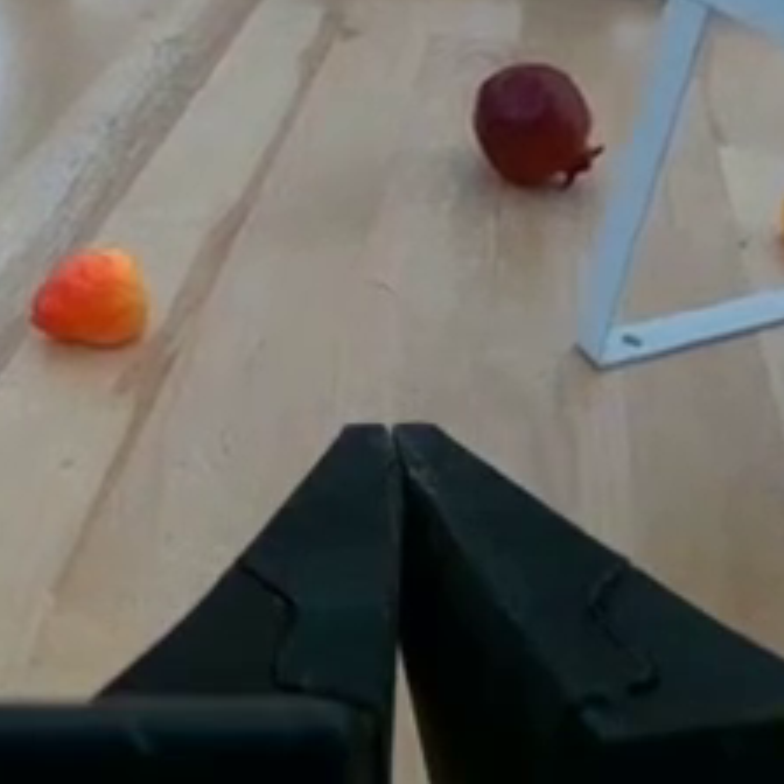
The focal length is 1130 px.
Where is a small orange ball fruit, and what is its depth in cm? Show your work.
Position in the image: (96, 306)
Endpoints: (36, 297), (148, 297)
Span in the image = 148 - 36 = 112 px
True span ≈ 3.4 cm
Distance = focal length · true span / span in the image = 1130 · 3.4 / 112 = 34.3 cm
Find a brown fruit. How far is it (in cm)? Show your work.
Position in the image: (530, 110)
Endpoints: (518, 68), (548, 179)
Span in the image = √((548 - 518)² + (179 - 68)²) = 115 px
True span ≈ 4.6 cm
Distance = focal length · true span / span in the image = 1130 · 4.6 / 115 = 45.2 cm
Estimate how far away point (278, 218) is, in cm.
42.9
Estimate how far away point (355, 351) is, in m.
0.364
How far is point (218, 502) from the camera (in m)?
0.302
